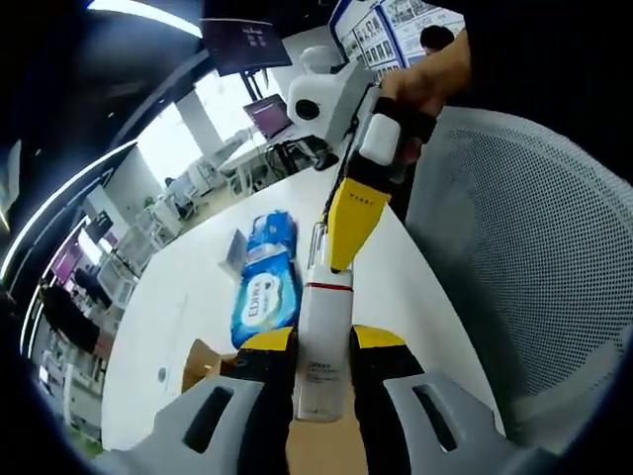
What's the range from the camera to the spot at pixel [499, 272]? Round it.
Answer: 18 cm
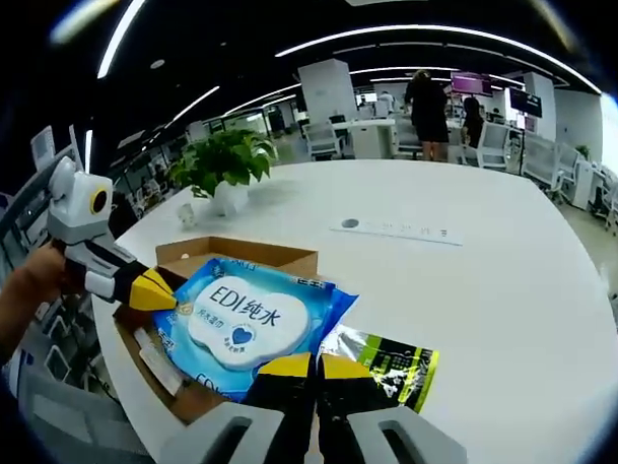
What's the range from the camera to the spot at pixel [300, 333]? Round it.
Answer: 13 cm
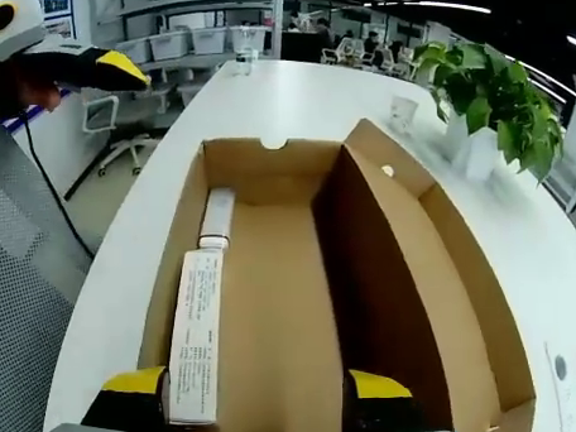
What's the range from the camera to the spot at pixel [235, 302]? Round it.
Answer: 22 cm
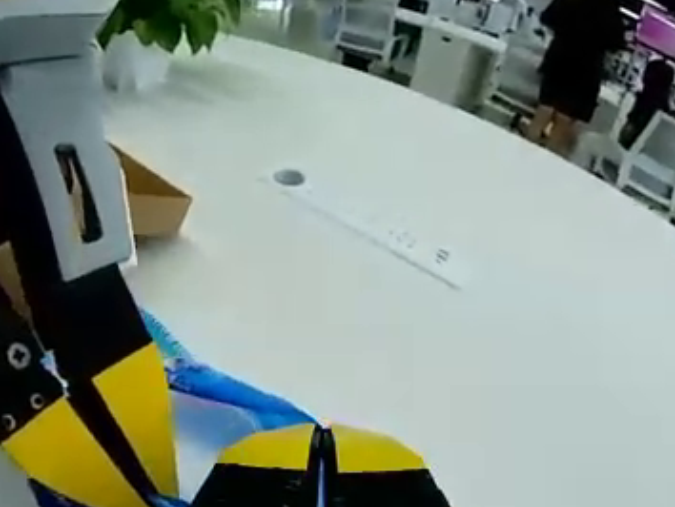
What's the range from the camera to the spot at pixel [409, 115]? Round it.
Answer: 80 cm
